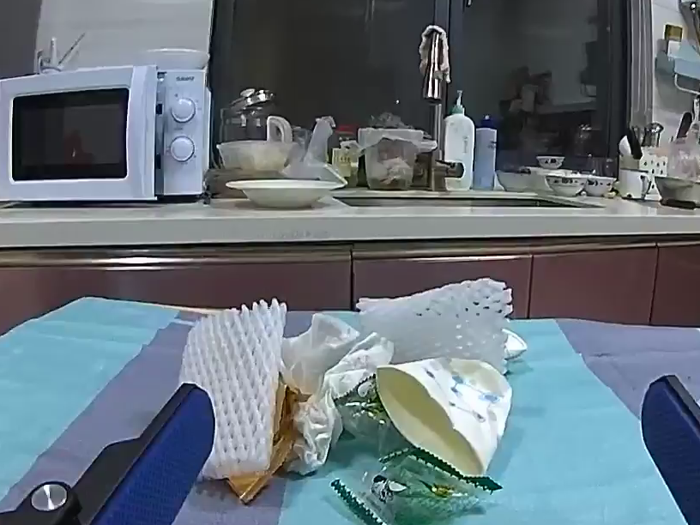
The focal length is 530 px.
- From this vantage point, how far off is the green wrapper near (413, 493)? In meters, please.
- 0.255 m.
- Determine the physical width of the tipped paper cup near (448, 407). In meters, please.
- 0.083 m.
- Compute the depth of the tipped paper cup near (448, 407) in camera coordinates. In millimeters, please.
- 295 mm.
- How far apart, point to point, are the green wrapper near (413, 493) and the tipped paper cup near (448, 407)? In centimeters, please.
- 5.8 cm.
